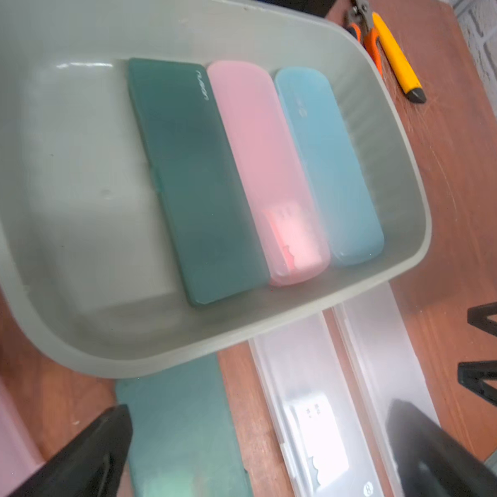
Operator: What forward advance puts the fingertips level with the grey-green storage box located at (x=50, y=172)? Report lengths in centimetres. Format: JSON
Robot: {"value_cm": 14.4}
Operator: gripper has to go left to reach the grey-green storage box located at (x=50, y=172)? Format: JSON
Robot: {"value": true}
